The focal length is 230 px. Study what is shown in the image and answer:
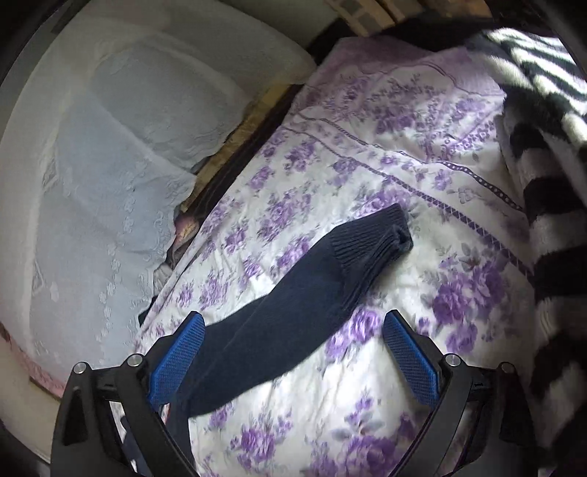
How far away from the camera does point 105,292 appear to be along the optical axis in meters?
0.562

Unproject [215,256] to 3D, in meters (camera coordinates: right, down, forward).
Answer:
(-0.126, 0.010, 0.342)

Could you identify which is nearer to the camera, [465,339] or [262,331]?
[465,339]

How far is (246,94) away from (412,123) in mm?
454

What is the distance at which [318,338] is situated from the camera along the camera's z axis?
0.412 feet

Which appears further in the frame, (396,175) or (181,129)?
(181,129)

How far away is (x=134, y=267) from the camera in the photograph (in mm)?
558

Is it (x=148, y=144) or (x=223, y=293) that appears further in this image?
(x=148, y=144)

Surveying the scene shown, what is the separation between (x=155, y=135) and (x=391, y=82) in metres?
0.495

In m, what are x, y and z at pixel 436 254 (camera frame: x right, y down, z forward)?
(0.070, 0.002, 0.097)

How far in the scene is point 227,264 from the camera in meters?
0.309

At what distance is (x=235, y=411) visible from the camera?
0.140 m

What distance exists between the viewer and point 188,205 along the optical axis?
1.717ft

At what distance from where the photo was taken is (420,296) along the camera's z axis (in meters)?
0.093

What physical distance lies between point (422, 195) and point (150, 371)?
0.163 meters

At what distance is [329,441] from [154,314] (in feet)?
1.815

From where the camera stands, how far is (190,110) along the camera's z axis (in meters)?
0.416
